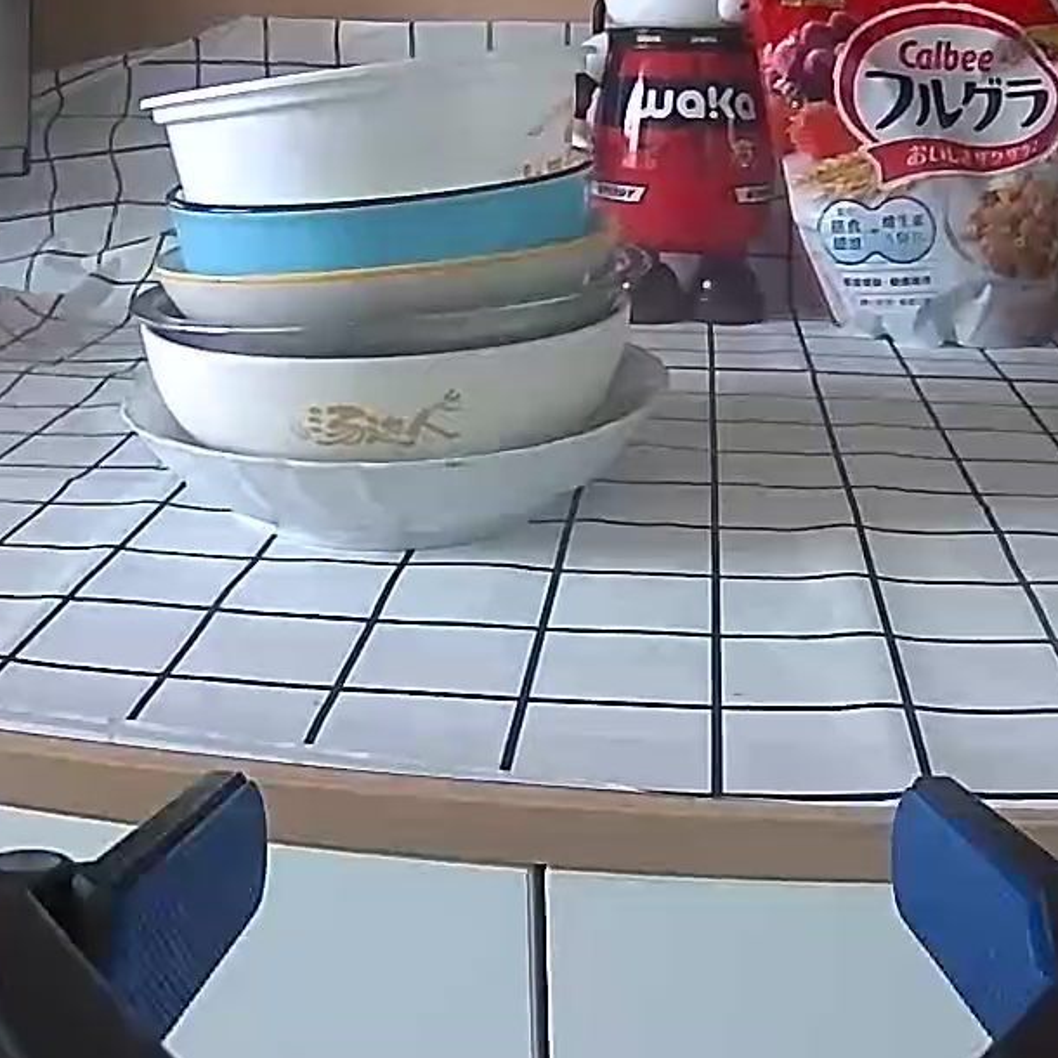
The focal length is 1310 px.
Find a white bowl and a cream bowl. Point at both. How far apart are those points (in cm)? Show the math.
White bowl: at (425, 122), depth ~ 36.4 cm
Cream bowl: at (483, 396), depth ~ 37.8 cm
Offset in the image plane ~ 8.0 cm
Depth offset = 37.8 - 36.4 = 1.4 cm
Distance = sqrt(offset in the image plane**2 + depth offset**2) = sqrt(8.0**2 + 1.4**2) = 8.1 cm
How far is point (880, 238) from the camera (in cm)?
65.2
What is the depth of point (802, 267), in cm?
73.4
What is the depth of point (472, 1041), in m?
0.285
